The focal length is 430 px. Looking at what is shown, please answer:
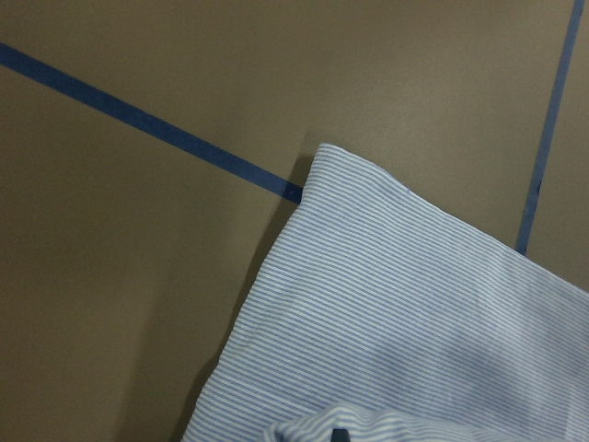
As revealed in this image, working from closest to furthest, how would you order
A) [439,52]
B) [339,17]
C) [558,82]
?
[339,17], [439,52], [558,82]

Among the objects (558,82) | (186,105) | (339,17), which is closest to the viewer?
(186,105)

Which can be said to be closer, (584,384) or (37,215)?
(37,215)

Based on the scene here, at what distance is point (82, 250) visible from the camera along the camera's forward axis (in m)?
0.203

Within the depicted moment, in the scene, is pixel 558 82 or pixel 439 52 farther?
pixel 558 82

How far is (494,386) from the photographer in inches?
10.33

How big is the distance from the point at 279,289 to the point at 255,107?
10.2cm

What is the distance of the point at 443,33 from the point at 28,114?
0.833 feet

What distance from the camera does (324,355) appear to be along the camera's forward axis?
222mm

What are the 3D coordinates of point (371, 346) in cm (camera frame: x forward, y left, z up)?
(23.2, -4.1, -6.7)

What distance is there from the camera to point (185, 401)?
0.690ft

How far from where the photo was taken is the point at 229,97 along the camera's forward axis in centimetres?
23.5

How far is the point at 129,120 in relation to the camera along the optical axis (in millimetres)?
217

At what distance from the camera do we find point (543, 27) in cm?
32.0

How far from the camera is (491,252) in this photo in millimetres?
266

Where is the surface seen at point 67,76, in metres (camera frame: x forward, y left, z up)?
(0.209, 0.111, 0.072)

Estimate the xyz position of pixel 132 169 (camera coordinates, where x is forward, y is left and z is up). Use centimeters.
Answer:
(21.4, 8.1, 2.7)

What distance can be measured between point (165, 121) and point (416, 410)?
210 millimetres

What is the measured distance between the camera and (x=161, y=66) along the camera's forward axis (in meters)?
0.225

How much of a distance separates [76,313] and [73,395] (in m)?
0.037

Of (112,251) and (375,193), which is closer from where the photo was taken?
(112,251)

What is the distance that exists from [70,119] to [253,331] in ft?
0.451

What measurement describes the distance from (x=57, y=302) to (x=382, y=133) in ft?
0.654
